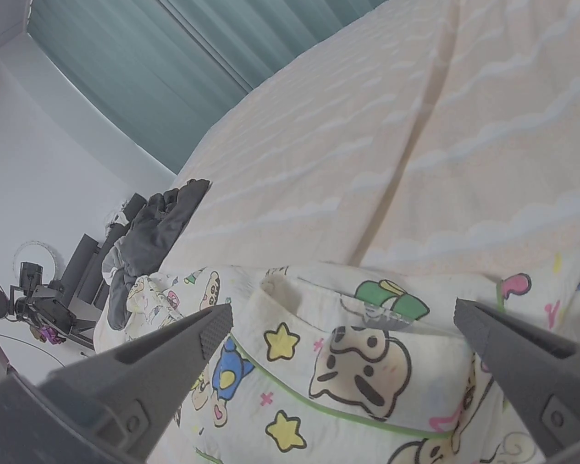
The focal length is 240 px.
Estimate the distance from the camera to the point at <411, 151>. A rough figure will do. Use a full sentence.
Relative to the camera, the point at <411, 151> sits at a depth of 18 centimeters.
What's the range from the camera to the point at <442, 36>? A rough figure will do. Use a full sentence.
The depth of the point at <442, 36> is 19 centimeters.
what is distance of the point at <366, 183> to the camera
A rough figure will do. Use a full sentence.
From the viewpoint of this photo, the point at <366, 183> is 19 centimeters away.
